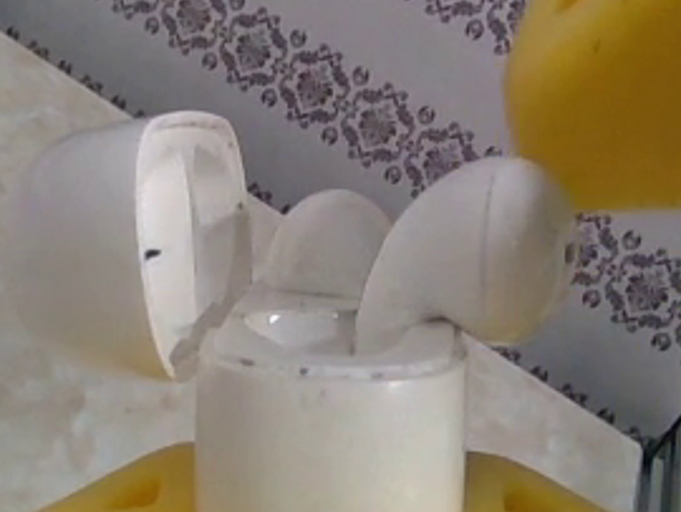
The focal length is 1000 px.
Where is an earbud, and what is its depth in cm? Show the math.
Location: (475, 256)
Edges: (373, 262), (569, 244)
Apparent size = sqrt((569 - 373)^2 + (262 - 244)^2) = 197 px
Physical size: about 1.7 cm
Depth = focal length * physical size / apparent size = 1000 * 1.7 / 197 = 8.6 cm
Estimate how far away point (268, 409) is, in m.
0.07
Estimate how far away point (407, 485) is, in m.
0.08
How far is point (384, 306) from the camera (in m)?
0.08
